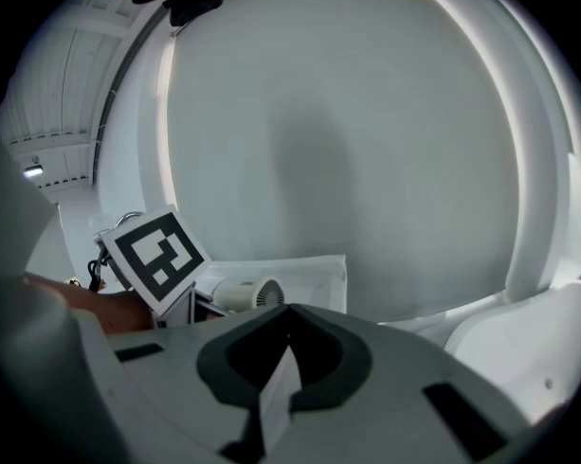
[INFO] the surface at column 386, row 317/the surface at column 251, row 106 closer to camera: the surface at column 251, row 106
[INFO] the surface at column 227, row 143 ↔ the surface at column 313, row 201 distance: 361 mm
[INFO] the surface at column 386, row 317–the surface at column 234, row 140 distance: 834 mm
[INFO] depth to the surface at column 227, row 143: 430 mm
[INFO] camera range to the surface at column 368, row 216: 365 mm
